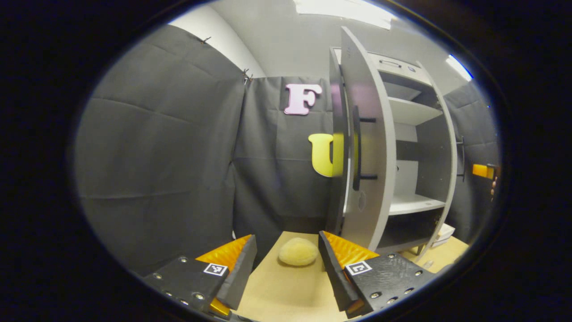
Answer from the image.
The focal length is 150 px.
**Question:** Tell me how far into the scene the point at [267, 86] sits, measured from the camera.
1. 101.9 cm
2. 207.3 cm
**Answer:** 1

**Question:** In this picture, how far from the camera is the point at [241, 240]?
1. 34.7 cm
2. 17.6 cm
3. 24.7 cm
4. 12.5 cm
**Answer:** 4

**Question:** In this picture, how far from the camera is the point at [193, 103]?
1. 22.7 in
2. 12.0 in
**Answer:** 1

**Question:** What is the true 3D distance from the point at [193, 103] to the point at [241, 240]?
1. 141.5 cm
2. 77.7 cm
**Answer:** 2

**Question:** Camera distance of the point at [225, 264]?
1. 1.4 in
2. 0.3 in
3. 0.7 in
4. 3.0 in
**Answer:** 4

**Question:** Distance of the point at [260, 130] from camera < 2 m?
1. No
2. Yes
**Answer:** 2

